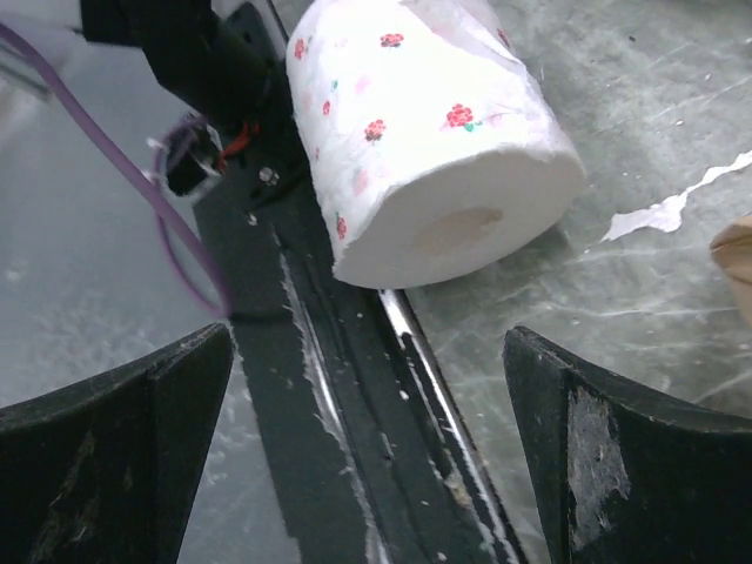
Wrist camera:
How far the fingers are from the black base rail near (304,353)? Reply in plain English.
Distance from the claw tips to the black base rail near (304,353) is estimated at 14.2 cm.
